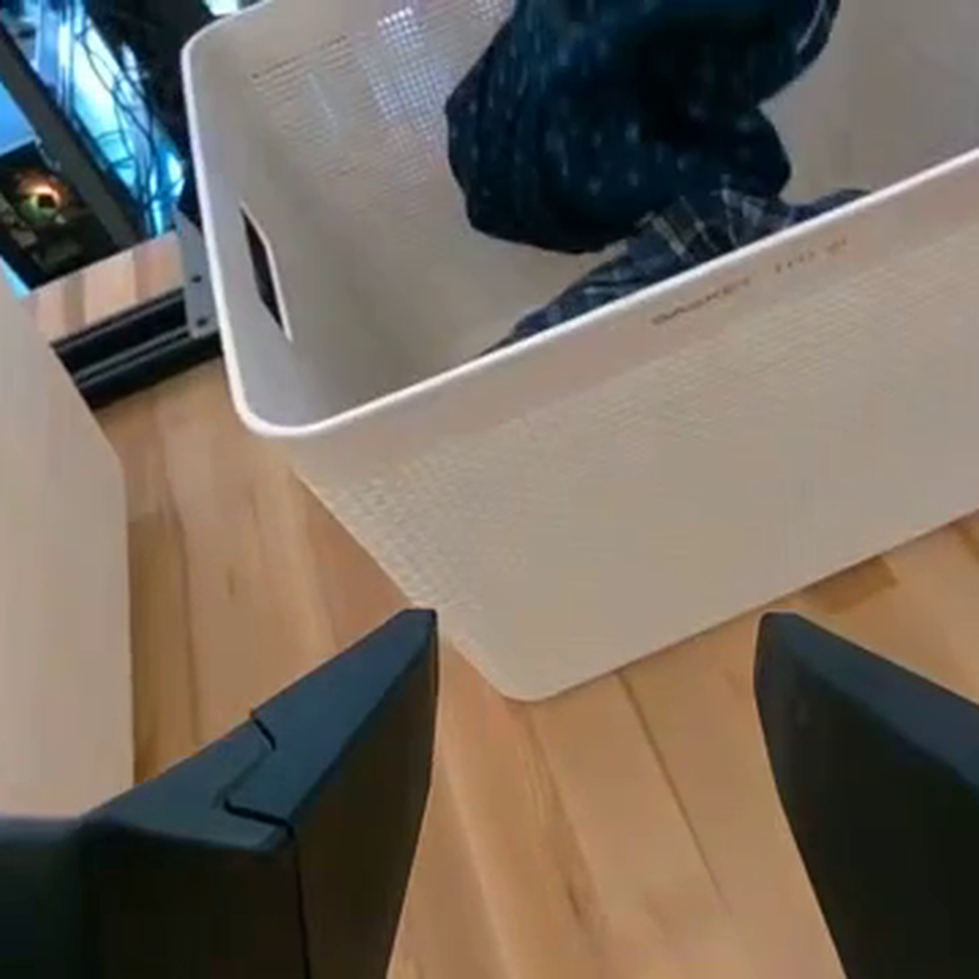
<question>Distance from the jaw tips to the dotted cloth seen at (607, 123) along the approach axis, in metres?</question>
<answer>~0.292 metres</answer>
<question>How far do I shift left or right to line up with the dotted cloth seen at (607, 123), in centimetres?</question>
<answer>right: 2.3 centimetres</answer>
